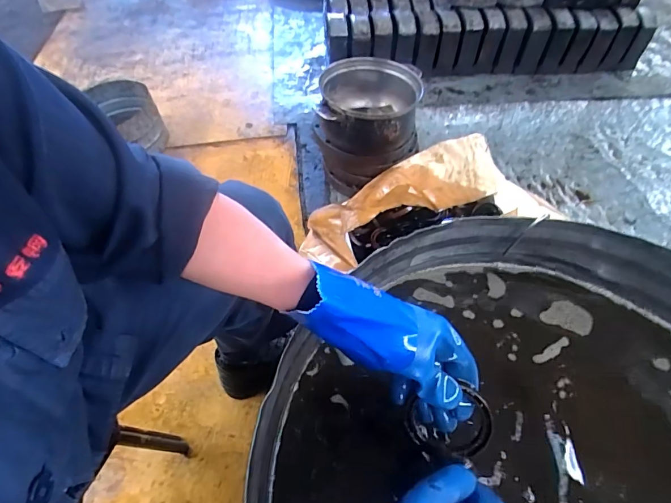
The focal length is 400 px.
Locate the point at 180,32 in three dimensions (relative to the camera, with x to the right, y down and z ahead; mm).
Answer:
(-651, -922, 1676)

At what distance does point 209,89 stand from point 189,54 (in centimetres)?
26.5

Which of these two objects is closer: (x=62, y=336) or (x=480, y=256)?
(x=62, y=336)

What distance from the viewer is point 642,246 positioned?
0.476 metres

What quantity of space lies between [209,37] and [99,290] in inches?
61.93

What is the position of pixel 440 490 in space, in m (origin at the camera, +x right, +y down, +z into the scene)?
(0.079, 0.179, 0.298)

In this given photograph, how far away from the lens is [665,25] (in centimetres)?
149.7

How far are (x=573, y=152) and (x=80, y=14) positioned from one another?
2201 mm

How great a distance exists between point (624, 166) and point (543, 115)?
258 millimetres

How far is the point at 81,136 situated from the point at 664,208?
1213 millimetres

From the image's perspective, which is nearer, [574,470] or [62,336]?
[62,336]

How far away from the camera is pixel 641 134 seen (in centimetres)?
113.6

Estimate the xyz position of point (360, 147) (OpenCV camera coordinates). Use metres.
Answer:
(0.055, -0.232, 0.892)

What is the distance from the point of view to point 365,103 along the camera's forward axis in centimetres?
101.4

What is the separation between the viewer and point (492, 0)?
1.280 metres

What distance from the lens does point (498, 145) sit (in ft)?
3.738

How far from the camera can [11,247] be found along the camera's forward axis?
0.745 ft

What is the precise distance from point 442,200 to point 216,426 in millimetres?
670

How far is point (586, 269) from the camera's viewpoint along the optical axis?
1.753 feet

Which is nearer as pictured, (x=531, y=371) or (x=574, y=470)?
(x=574, y=470)

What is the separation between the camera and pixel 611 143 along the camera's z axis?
1108 millimetres

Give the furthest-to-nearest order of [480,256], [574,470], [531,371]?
[480,256]
[531,371]
[574,470]

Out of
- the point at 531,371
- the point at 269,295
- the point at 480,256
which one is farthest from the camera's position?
the point at 480,256
